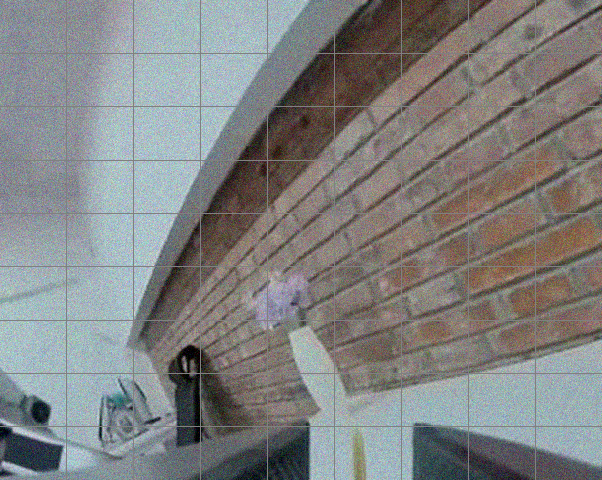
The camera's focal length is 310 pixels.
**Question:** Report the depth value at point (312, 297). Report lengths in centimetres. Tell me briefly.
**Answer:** 77.6 centimeters from the camera.

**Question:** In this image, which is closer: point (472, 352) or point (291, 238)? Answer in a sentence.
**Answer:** Point (472, 352) is the nearer one.

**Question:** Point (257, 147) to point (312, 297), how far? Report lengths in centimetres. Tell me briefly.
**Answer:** 43.7 centimeters or so.

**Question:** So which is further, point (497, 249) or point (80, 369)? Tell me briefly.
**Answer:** Probably point (80, 369).

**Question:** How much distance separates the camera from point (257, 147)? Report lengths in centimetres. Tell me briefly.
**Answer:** Estimated at 85.1 centimeters.

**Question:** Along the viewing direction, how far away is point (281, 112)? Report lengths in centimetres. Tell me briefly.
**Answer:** Depth: 75.9 centimeters.

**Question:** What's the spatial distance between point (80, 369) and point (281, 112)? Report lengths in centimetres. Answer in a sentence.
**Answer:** It comes to 255.4 centimeters.

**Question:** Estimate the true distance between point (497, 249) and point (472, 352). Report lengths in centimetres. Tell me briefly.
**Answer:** Best guess: 19.7 centimeters.

